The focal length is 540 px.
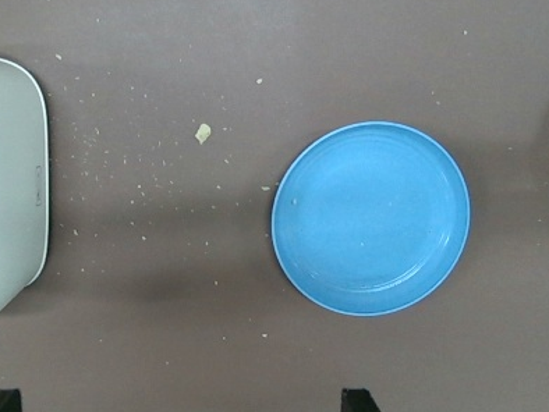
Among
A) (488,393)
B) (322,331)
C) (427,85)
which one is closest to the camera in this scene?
(427,85)

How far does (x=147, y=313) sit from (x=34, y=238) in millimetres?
148

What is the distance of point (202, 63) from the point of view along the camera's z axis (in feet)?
1.705

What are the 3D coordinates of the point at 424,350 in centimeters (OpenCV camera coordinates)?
(16.2, 15.8, 61.2)

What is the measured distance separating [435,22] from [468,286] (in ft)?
0.906

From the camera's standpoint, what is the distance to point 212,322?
57.7 cm

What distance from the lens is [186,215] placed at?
0.550 metres

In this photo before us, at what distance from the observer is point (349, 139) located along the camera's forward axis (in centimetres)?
54.4

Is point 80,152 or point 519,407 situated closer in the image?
point 80,152

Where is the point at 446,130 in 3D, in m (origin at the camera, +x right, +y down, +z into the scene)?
(0.172, -0.077, 0.563)

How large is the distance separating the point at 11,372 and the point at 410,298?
0.434m

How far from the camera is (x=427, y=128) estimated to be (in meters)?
0.560

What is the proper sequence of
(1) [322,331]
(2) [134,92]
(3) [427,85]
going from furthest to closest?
1. (1) [322,331]
2. (3) [427,85]
3. (2) [134,92]

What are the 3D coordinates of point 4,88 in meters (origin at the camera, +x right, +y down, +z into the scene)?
(-0.221, -0.097, 0.419)

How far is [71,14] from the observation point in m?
0.495

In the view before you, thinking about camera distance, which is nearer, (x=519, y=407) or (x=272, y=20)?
(x=272, y=20)

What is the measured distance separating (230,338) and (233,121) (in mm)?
233

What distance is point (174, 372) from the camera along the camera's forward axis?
0.585 meters

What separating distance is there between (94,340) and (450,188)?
0.403 metres

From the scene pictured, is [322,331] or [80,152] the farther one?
[322,331]

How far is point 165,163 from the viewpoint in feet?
1.758

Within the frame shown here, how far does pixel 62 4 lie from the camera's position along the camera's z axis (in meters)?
0.492

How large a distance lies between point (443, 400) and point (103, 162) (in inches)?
17.92
